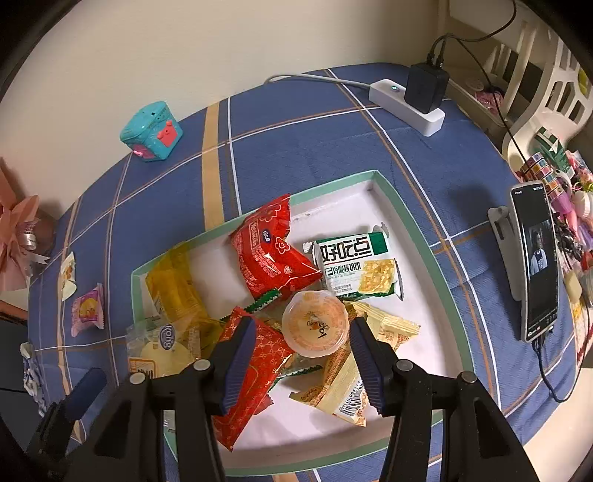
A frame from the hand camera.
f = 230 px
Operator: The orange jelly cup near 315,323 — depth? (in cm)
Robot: 15.5 centimetres
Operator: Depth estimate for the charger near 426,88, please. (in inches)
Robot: 7.2 inches
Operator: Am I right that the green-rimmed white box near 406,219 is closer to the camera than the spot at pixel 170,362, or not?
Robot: no
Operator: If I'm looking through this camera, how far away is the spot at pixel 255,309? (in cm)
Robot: 18.5 centimetres
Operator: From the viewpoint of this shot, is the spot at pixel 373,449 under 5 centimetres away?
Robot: no
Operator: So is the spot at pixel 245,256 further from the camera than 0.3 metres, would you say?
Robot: no
